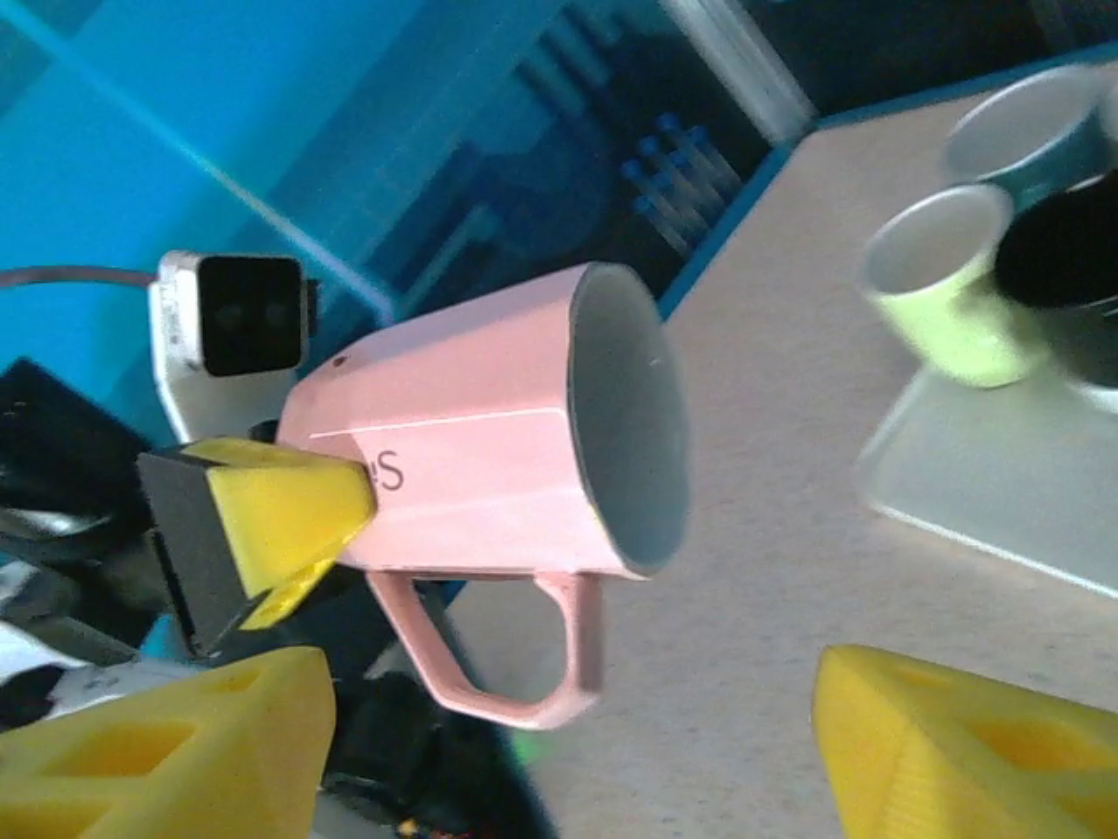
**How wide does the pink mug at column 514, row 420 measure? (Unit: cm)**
10.2 cm

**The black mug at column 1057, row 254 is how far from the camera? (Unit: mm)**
345 mm

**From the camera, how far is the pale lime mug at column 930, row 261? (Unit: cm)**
41.2 cm

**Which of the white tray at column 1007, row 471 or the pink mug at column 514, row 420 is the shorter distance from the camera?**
the pink mug

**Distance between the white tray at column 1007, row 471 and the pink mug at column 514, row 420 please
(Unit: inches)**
13.7 in

